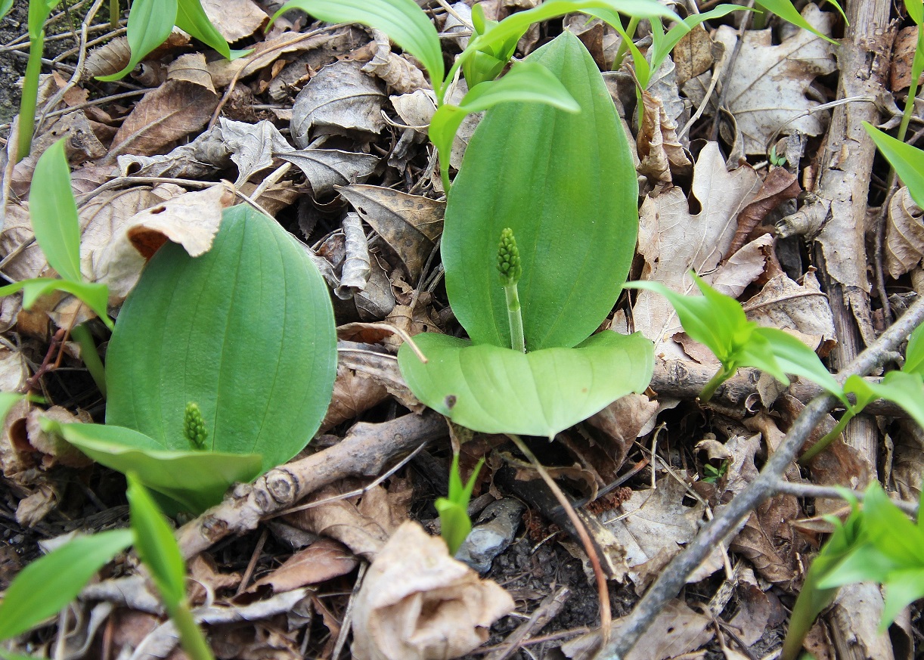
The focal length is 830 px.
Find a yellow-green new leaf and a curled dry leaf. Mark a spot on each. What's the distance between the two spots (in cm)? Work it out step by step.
Yellow-green new leaf: pixel (525, 381), depth ≈ 26.8 cm
Curled dry leaf: pixel (687, 239), depth ≈ 35.4 cm
Difference in the image plane ≈ 9.4 cm
Depth difference = 35.4 − 26.8 = 8.6 cm
Distance = √(difference in the image plane² + depth difference²) = √(9.4² + 8.6²) = 12.7 cm
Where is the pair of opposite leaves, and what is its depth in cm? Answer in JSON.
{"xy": [556, 256], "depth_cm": 30.8}
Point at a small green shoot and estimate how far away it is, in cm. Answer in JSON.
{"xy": [740, 339], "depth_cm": 26.4}
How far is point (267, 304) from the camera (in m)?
0.285
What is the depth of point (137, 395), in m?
0.283
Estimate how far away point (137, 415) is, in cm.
28.3
